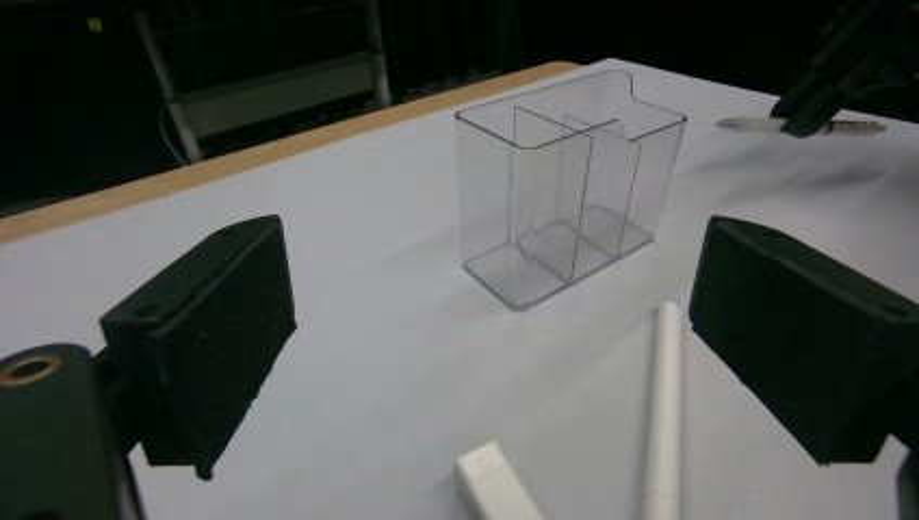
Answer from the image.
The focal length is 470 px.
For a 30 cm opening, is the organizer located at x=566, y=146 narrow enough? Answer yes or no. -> yes
